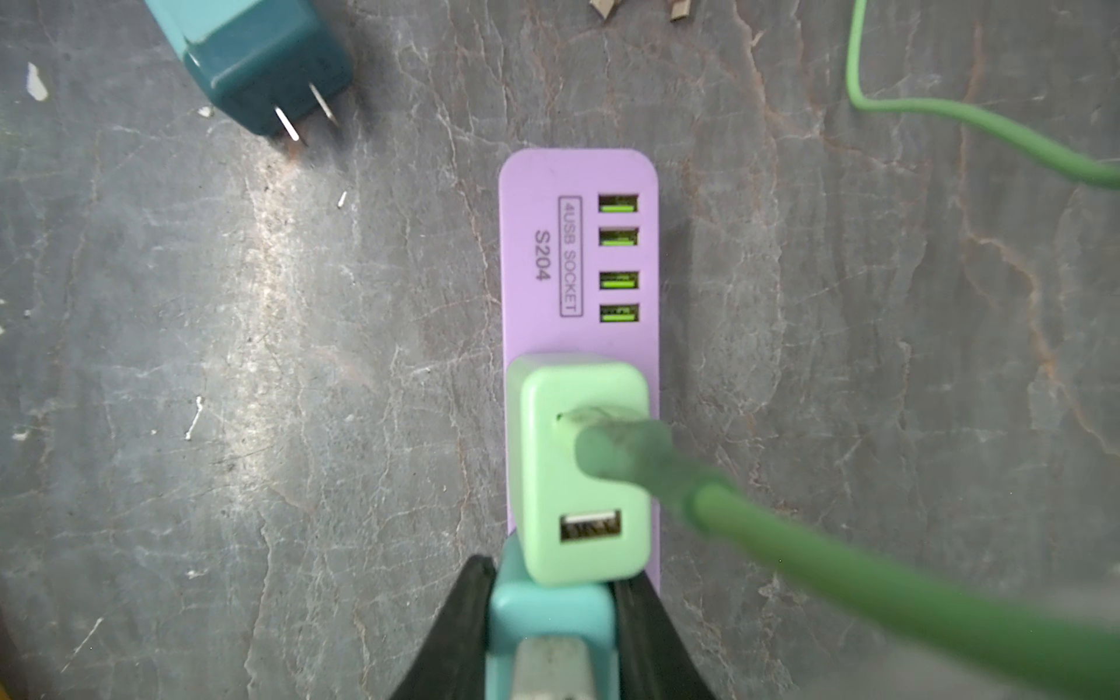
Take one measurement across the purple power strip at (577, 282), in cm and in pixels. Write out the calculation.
Real size ≈ 4.8 cm
Endpoints: (501, 283), (658, 282)
Size in pixels = √((658 - 501)² + (283 - 282)²) = 157 px
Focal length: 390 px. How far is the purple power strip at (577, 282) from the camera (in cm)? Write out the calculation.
Distance = focal length × real size / size in pixels = 390 × 4.8 / 157 = 11.9 cm
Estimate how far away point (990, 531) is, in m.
0.169
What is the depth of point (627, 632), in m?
0.068
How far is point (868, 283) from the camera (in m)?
0.159
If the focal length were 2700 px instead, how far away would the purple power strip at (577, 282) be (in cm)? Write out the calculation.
Distance = focal length × real size / size in pixels = 2700 × 4.8 / 157 = 82.5 cm
